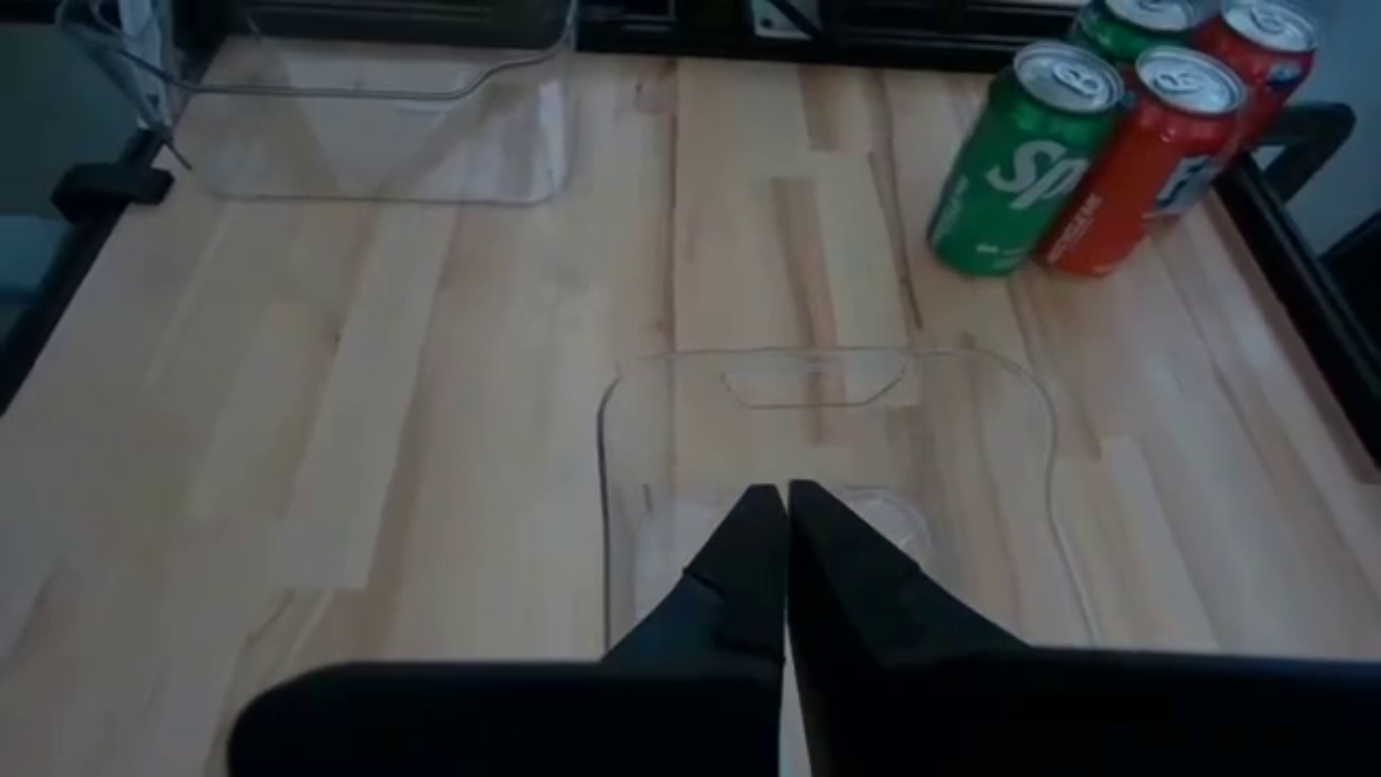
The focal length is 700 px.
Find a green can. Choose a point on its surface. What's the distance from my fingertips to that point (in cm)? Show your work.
Where the fingertips would meet: at (763, 511), depth ≈ 10.9 cm
Green can: at (1043, 128), depth ≈ 34.5 cm
Forward = object depth - fingertip depth = 34.5 - 10.9 = 23.6 cm
Right of the fingertips ≈ 16.2 cm
Down from the fingertips ≈ -14.9 cm
Distance = sqrt(forward^2 + right^2 + down^2) = sqrt(23.6^2 + 16.2^2 + (-14.9)^2) = 32.3 cm
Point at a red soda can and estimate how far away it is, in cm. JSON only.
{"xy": [1177, 128], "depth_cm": 34.8}
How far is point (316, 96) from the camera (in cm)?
48.8
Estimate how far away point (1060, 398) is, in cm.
39.3
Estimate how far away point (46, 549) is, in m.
0.314
